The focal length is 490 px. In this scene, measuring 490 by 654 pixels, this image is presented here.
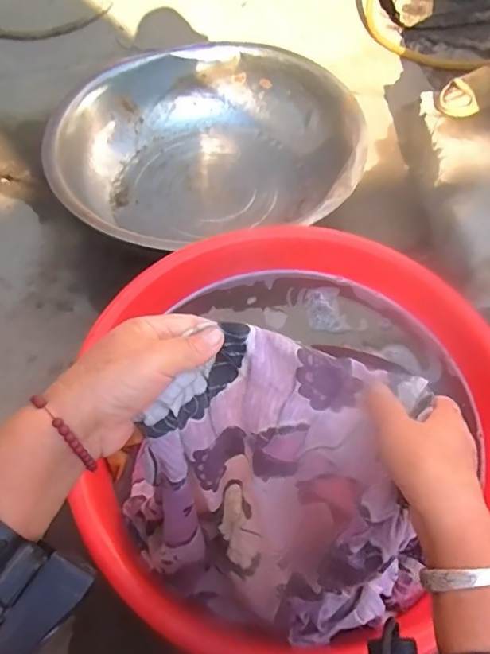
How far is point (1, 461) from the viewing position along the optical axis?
0.924ft

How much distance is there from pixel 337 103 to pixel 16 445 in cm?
94.3

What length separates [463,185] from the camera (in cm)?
94.6

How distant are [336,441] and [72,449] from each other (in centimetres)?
21.9

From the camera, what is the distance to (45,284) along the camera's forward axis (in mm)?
1002

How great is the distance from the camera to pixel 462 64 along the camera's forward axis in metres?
1.304

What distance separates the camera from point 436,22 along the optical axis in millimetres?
1360

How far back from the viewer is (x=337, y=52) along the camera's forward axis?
4.421 ft

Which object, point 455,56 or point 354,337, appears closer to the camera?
point 354,337

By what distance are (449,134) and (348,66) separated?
1.491 ft

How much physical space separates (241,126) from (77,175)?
42.6 cm

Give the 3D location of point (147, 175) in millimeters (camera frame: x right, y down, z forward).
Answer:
(-230, -358, 1157)

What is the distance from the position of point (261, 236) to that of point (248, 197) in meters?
0.312

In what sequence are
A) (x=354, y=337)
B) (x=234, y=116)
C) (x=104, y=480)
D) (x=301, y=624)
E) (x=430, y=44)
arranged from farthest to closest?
(x=430, y=44) → (x=234, y=116) → (x=354, y=337) → (x=104, y=480) → (x=301, y=624)

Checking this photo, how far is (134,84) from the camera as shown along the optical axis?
114.0 centimetres

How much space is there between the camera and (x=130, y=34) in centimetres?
143.2

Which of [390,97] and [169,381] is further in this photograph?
[390,97]

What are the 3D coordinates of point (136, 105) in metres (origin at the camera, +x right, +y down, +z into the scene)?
(-0.262, -0.534, 1.180)

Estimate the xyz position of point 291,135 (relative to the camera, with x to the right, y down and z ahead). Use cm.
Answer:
(11.1, -45.5, 116.3)

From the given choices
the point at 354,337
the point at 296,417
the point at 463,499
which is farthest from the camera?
the point at 354,337

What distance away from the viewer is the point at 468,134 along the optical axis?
1.013 meters

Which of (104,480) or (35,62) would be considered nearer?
(104,480)

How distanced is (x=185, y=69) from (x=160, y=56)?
76 millimetres
